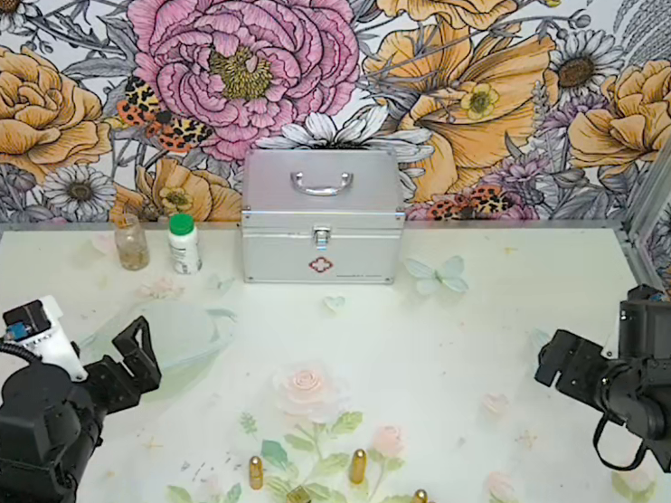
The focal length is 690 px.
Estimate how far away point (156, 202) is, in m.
1.240
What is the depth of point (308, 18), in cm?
97.6
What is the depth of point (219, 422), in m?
1.017
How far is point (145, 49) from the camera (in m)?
1.014
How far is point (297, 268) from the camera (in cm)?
112.5
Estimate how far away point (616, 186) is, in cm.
123.3
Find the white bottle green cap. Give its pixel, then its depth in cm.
(183, 238), 111.8 cm
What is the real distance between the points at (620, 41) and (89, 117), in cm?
81.5
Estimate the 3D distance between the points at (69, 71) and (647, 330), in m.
0.857
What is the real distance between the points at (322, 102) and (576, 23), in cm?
38.2
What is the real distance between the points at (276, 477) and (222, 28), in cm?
63.8
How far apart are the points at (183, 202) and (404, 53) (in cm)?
46.6
